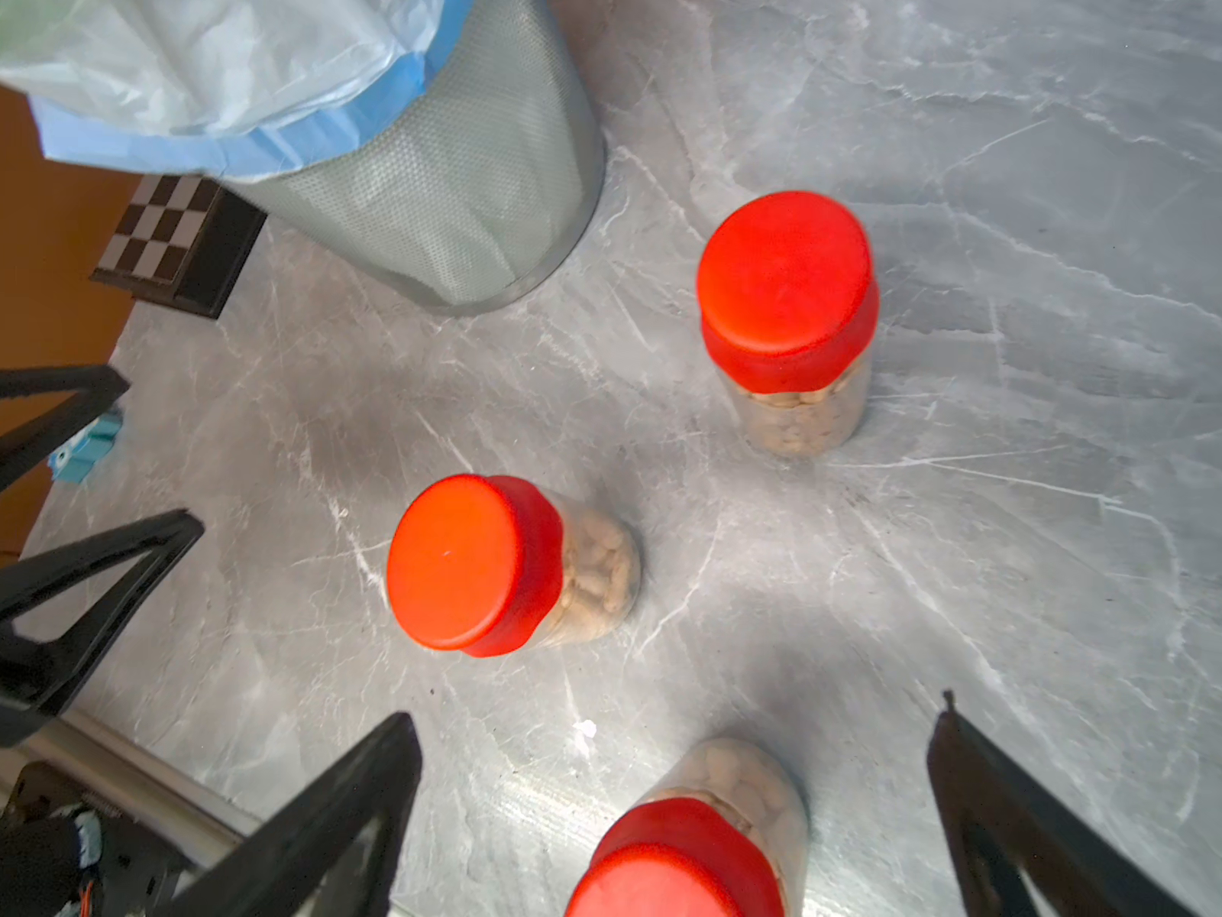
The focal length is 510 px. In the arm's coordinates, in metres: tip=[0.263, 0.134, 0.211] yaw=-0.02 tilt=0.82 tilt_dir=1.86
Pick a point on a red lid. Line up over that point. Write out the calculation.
Red lid: pixel (477, 536)
Spot straight below the gripper: (788, 663)
Gap right in the picture ≈ -0.106 m
Gap up in the picture ≈ 0.049 m
Picture right, in the arm's axes = (cos(yaw), sin(yaw)) = (cos(-0.02), sin(-0.02)) = (1.000, -0.020)
Picture up, in the arm's axes = (-sin(yaw), cos(yaw)) = (0.020, 1.000)
Move = gap right * picture right + gap up * picture up = -0.106 * (1.000, -0.020) + 0.049 * (0.020, 1.000) = (-0.105, 0.051) m
Goal = tip + move = (0.263, 0.134) + (-0.105, 0.051) = (0.158, 0.185) m
Length of the move = sqrt((-0.105)^2 + 0.051^2) = 0.117 m
Already lined up (within 0.02 m)? 0.117 >= 0.02, so no
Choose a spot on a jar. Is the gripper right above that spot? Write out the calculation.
Jar: pixel (701, 851)
Spot straight below the gripper: (788, 663)
Gap right in the picture ≈ -0.016 m
Gap up in the picture ≈ -0.042 m
Picture right, in the arm's axes = (cos(yaw), sin(yaw)) = (cos(-0.02), sin(-0.02)) = (1.000, -0.020)
Picture up, in the arm's axes = (-sin(yaw), cos(yaw)) = (0.020, 1.000)
Move = gap right * picture right + gap up * picture up = -0.016 * (1.000, -0.020) + (-0.042) * (0.020, 1.000) = (-0.017, -0.042) m
Goal = tip + move = (0.263, 0.134) + (-0.017, -0.042) = (0.246, 0.092) m
Length of the move = sqrt((-0.017)^2 + (-0.042)^2) = 0.045 m
Lined up (within 0.02 m)? 0.045 >= 0.02, so no
